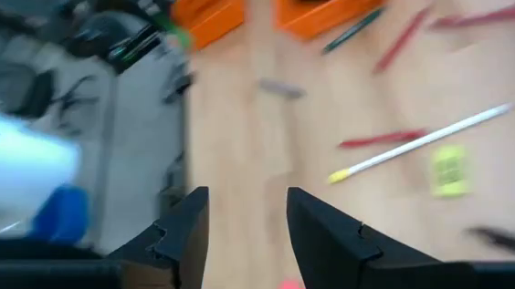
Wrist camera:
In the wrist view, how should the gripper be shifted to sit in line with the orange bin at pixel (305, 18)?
9.9 centimetres to the right, 8.0 centimetres up

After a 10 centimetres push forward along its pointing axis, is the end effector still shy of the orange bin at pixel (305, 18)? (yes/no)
yes

